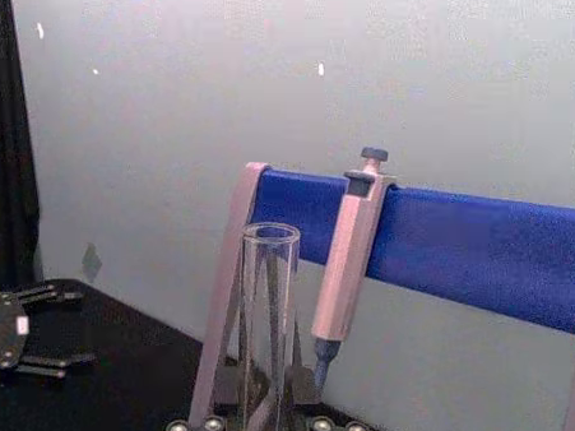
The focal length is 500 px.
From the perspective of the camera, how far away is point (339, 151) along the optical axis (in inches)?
20.09

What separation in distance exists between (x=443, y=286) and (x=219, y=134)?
368 millimetres

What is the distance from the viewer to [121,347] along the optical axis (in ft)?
2.154

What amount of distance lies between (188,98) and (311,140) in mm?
203

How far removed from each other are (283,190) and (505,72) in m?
0.195

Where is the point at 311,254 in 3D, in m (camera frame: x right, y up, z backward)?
(0.018, -0.030, -0.395)

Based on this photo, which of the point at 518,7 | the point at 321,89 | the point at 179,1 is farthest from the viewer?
the point at 179,1

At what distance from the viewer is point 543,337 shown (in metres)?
0.415

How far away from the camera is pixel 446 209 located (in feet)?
1.103

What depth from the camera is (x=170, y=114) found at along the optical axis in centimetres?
66.8

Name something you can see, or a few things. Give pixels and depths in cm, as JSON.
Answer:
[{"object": "open-topped tube", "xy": [268, 327], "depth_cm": 13.4}]

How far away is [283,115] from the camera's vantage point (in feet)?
1.799

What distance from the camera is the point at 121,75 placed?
0.724 metres

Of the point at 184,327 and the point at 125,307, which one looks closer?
the point at 184,327

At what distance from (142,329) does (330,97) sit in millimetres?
432

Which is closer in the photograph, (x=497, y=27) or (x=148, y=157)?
(x=497, y=27)

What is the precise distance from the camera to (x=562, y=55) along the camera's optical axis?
1.251 feet

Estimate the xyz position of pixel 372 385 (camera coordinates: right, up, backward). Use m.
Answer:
(0.086, -0.174, -0.519)
